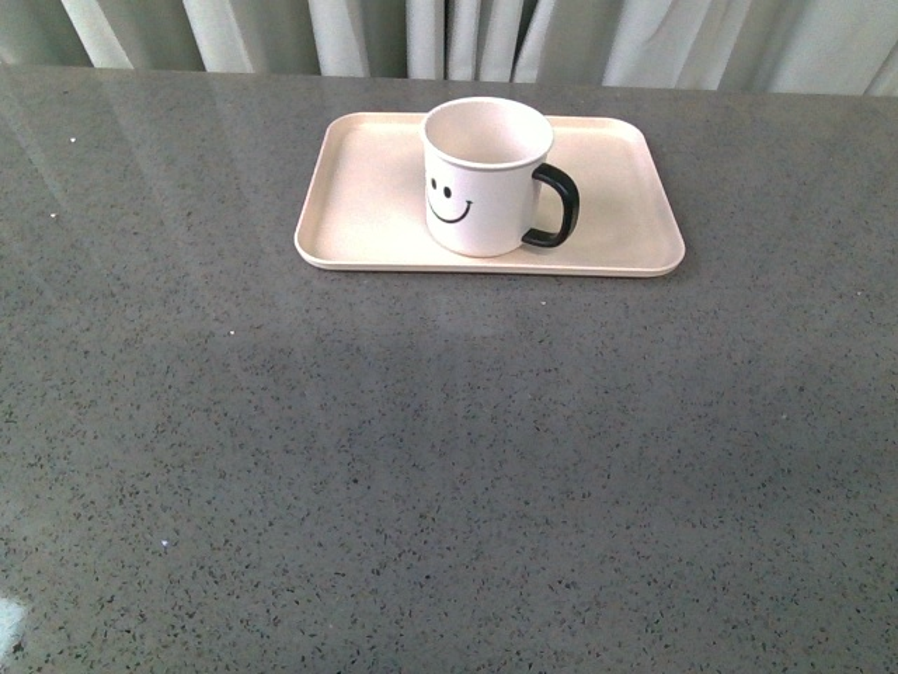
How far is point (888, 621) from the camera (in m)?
0.28
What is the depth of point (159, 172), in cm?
51.7
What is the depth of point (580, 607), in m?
0.28
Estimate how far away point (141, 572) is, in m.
0.29
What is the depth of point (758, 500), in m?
0.32
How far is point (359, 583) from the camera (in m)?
0.28
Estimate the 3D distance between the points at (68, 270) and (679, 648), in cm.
48.8
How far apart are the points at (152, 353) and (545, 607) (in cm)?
30.3
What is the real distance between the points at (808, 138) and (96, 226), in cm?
69.0
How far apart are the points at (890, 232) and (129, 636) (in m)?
0.62
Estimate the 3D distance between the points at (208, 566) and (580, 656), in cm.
19.6
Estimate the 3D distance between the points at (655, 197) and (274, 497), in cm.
39.9
